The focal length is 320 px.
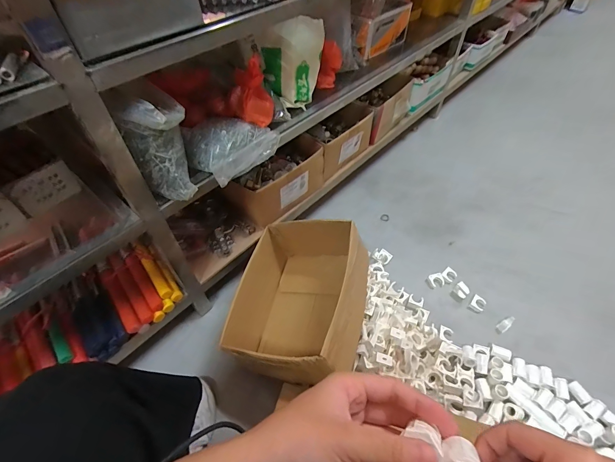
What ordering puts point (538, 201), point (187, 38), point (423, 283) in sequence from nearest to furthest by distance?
point (187, 38) < point (423, 283) < point (538, 201)

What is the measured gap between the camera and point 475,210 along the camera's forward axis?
0.936 meters

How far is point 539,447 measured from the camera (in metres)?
0.182

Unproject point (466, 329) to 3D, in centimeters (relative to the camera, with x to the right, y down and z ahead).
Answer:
(35.4, 21.8, 71.4)

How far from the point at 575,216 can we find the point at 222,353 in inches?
41.30

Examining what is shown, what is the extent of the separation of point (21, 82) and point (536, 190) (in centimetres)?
121.1

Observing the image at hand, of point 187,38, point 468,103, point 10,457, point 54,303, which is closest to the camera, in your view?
point 10,457

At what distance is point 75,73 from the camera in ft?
1.064

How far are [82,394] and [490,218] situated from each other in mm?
974

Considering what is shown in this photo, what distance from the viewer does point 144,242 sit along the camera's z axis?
688mm

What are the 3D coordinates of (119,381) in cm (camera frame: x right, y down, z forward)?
(-17.5, 14.1, 30.0)

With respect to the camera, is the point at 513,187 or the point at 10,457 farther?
the point at 513,187

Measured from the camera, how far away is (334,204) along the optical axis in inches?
36.83

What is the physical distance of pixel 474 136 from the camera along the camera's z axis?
119.5cm

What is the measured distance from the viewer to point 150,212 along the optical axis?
48.7 centimetres

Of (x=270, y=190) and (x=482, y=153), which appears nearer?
(x=270, y=190)

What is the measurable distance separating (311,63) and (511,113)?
3.295 feet

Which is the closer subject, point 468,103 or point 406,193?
point 406,193

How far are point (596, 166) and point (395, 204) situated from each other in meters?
0.697

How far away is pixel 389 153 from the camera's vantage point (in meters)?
1.111

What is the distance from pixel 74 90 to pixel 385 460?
422 millimetres

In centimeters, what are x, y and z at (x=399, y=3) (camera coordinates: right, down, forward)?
(23.7, -58.6, 82.7)

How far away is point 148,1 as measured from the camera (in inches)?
13.30
